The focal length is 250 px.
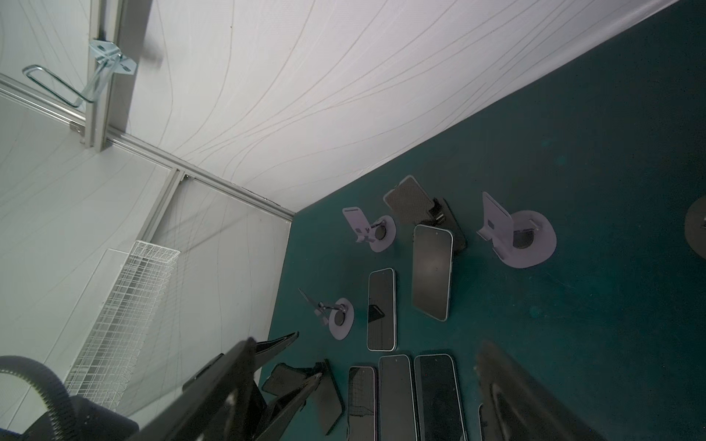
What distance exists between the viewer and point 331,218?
785 mm

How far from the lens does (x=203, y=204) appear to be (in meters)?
0.80

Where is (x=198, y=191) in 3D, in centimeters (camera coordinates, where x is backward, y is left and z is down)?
(-79.6, 53.9, -6.3)

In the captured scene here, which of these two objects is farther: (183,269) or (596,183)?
(183,269)

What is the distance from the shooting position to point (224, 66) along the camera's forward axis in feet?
1.61

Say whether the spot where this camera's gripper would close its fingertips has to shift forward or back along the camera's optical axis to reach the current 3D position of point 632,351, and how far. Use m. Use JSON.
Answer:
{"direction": "forward", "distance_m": 0.168}

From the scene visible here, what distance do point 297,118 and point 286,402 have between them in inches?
20.53

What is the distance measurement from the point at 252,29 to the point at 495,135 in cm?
48.0

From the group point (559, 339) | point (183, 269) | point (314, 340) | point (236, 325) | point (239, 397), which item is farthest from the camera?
point (236, 325)

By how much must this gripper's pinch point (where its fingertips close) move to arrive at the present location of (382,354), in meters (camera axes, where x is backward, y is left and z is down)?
(-0.378, -0.034, 0.204)

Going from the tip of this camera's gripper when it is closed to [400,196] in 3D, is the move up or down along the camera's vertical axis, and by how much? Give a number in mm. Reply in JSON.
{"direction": "up", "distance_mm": 77}

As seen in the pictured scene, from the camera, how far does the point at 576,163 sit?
1.198 ft

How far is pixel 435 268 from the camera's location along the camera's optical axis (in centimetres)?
41.2

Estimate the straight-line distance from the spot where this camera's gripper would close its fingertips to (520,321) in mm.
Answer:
341

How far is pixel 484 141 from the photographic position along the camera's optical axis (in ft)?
1.61

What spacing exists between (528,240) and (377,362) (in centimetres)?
33.6

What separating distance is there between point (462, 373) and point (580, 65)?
1.664ft

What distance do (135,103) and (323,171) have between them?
0.47 meters

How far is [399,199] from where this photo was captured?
1.420 ft

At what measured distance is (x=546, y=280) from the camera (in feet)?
1.11

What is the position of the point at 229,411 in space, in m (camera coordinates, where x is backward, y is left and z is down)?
(-0.082, 0.045, 0.062)

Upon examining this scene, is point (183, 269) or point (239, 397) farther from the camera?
point (183, 269)

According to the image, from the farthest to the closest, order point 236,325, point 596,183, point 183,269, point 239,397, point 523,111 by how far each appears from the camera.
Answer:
1. point 236,325
2. point 183,269
3. point 523,111
4. point 596,183
5. point 239,397

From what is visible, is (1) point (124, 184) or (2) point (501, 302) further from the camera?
(1) point (124, 184)

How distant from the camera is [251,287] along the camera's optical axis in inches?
32.54

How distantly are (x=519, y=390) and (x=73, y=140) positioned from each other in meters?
0.97

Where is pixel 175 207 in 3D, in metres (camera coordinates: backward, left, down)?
(-0.739, 0.571, -0.013)
